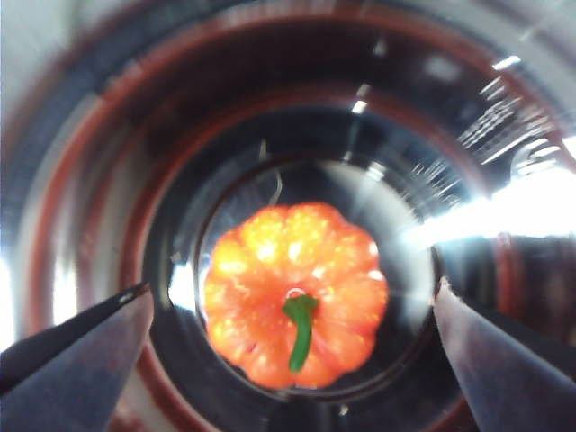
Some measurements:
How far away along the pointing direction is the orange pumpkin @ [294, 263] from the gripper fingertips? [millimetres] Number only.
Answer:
23
